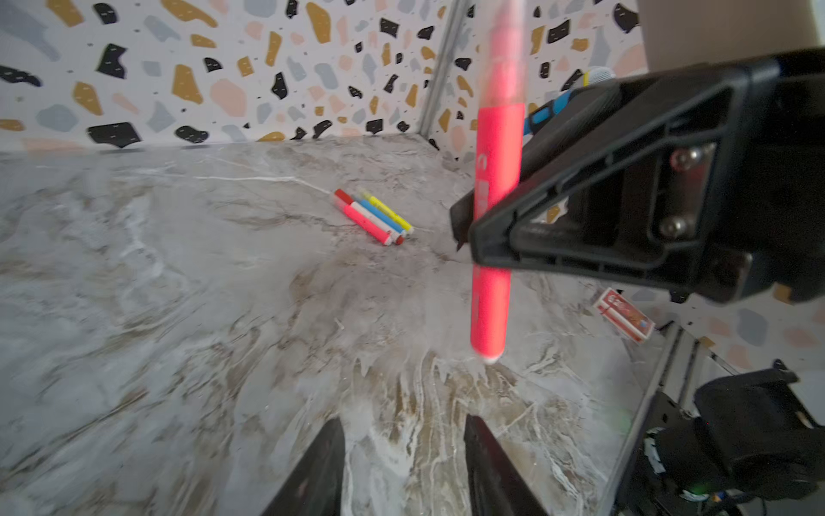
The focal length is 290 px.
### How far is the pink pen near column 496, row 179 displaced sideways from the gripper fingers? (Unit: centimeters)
Right: 3.1 cm

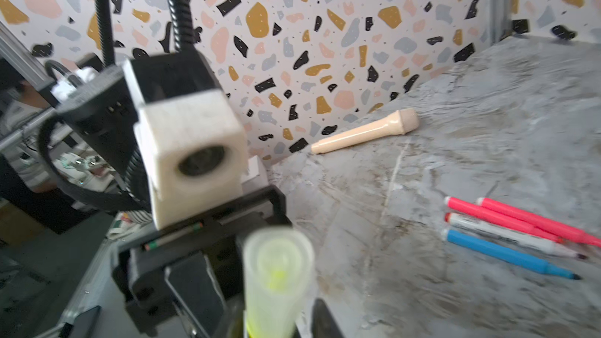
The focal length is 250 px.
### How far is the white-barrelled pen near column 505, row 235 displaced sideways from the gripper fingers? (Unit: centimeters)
Right: 27.5 cm

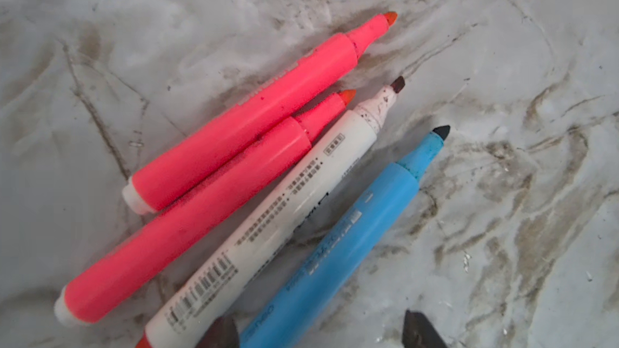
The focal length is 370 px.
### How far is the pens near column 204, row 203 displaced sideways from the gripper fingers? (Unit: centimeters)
Left: 4.2 cm

